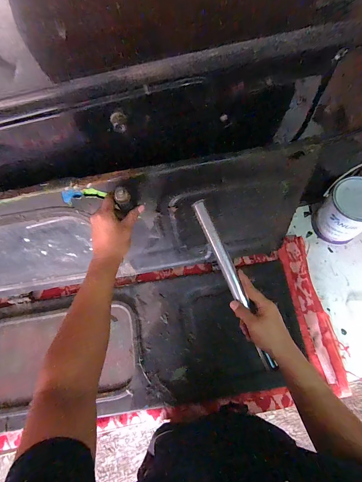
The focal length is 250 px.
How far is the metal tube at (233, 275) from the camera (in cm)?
46.0
